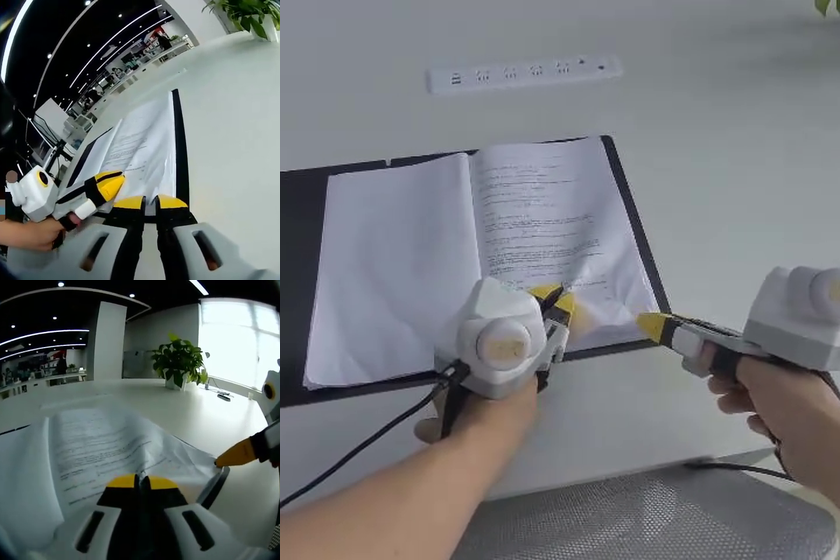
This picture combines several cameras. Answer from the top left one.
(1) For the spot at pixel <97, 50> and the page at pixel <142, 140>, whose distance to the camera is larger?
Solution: the spot at pixel <97, 50>
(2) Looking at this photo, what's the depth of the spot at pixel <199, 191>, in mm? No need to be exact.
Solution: roughly 107 mm
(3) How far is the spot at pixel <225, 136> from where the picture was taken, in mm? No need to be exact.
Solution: roughly 125 mm
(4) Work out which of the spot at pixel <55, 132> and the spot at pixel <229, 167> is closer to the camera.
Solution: the spot at pixel <229, 167>
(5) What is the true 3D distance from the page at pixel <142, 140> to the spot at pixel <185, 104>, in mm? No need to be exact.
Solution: roughly 116 mm
